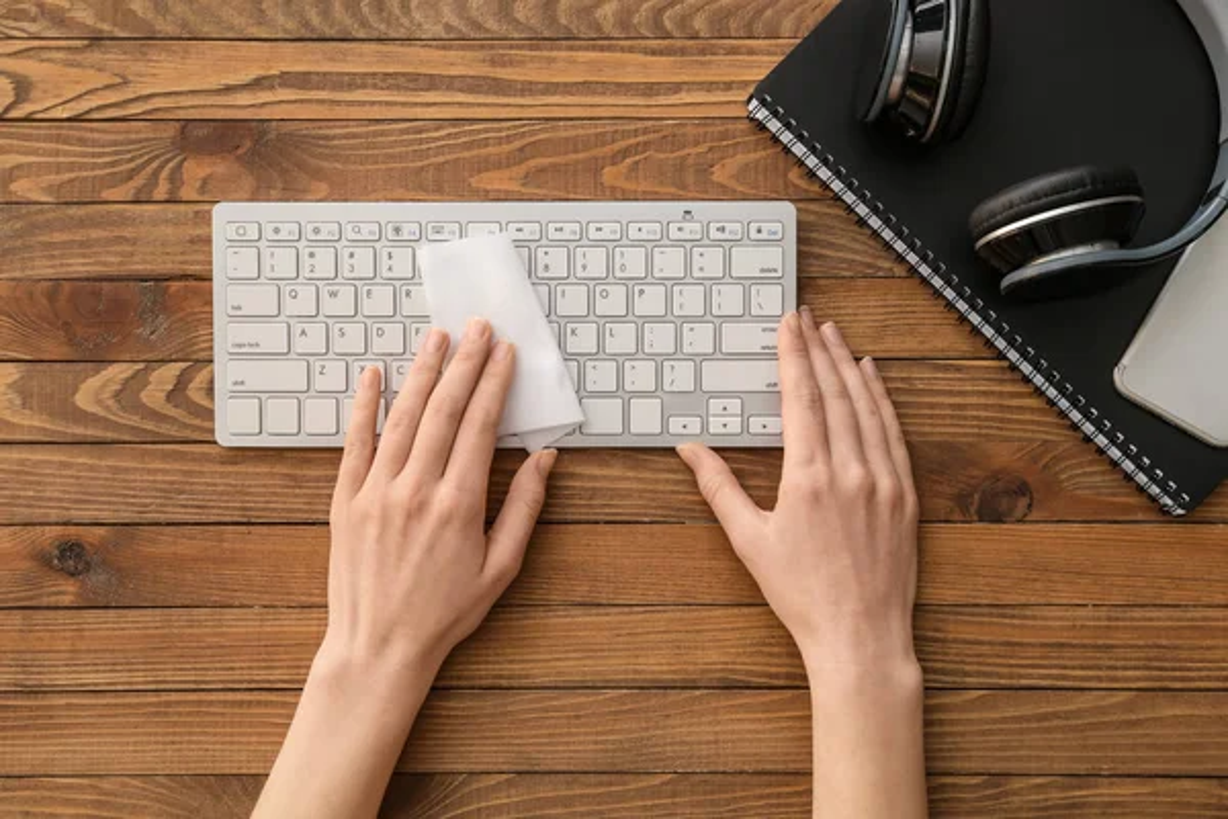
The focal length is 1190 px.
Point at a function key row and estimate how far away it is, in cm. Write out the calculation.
Location: (512, 230)
Edge pixels: (226, 230), (782, 230)
Apparent size = 782 - 226 = 556 px
True size ≈ 27.5 cm
Depth = focal length * true size / apparent size = 1190 * 27.5 / 556 = 58.9 cm
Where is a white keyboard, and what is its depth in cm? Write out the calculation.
Location: (586, 273)
Edge pixels: (213, 310), (791, 310)
Apparent size = 791 - 213 = 578 px
True size ≈ 28.5 cm
Depth = focal length * true size / apparent size = 1190 * 28.5 / 578 = 58.7 cm
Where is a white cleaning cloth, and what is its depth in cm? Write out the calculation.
Location: (512, 322)
Edge pixels: (453, 242), (563, 435)
Apparent size = sqrt((563 - 453)^2 + (435 - 242)^2) = 222 px
True size ≈ 10.8 cm
Depth = focal length * true size / apparent size = 1190 * 10.8 / 222 = 57.9 cm
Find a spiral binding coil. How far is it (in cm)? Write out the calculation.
Location: (973, 308)
Edge pixels: (752, 99), (1186, 512)
Apparent size = sqrt((1186 - 752)^2 + (512 - 99)^2) = 599 px
True size ≈ 29.6 cm
Depth = focal length * true size / apparent size = 1190 * 29.6 / 599 = 58.8 cm
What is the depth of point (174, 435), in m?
0.595
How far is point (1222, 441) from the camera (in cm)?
57.5
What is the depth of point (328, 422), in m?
0.586
